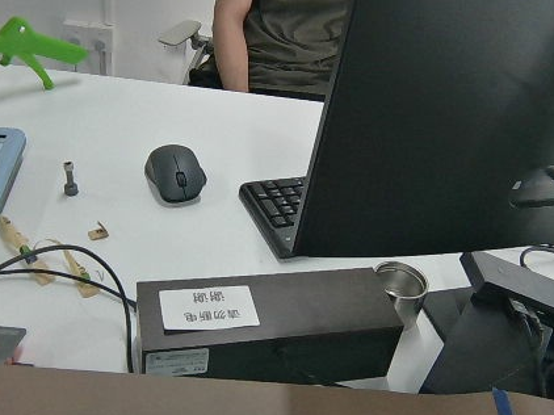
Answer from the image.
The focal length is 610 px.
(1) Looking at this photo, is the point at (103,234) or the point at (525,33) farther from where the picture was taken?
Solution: the point at (103,234)
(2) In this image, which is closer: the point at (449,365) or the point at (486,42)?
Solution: the point at (486,42)
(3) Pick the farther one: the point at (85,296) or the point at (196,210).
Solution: the point at (196,210)
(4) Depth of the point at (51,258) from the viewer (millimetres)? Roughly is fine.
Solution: 638 mm
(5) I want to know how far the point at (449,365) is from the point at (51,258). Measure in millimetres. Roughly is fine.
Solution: 412 mm
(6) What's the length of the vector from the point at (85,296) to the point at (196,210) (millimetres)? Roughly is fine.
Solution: 188 mm
